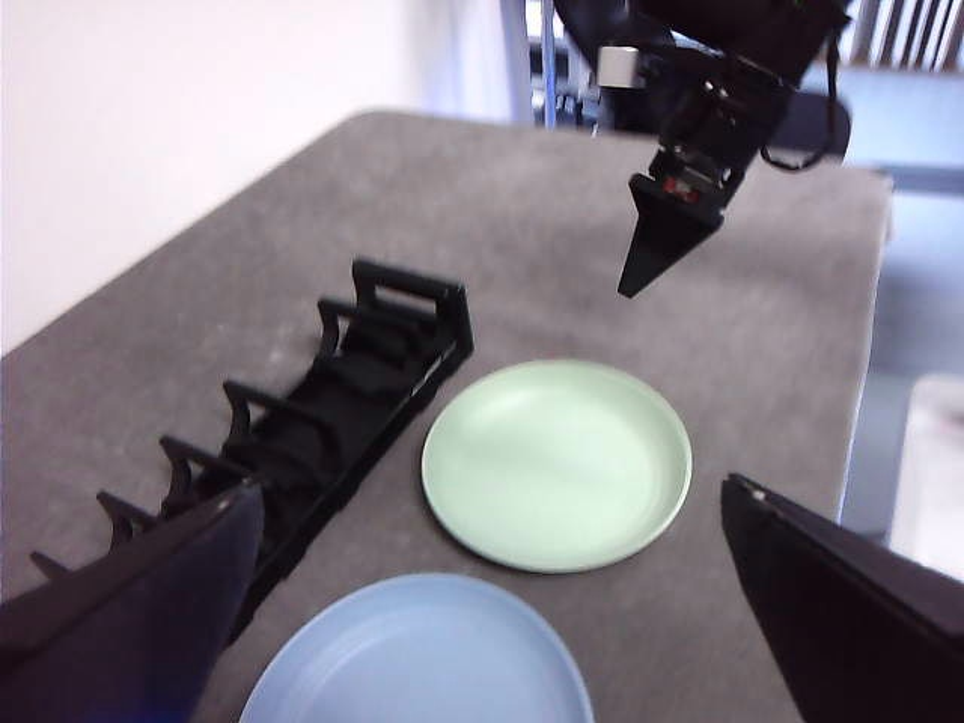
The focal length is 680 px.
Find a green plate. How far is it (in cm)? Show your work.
Pixel: (558, 463)
Edge pixels: (422, 466), (690, 466)
Apparent size = 690 − 422 = 268 px
Physical size ≈ 20.3 cm
Distance = focal length × physical size ÷ apparent size = 680 × 20.3 ÷ 268 = 51.5 cm
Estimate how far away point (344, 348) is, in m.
0.630
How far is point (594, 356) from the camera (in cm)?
62.0
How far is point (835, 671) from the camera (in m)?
0.053
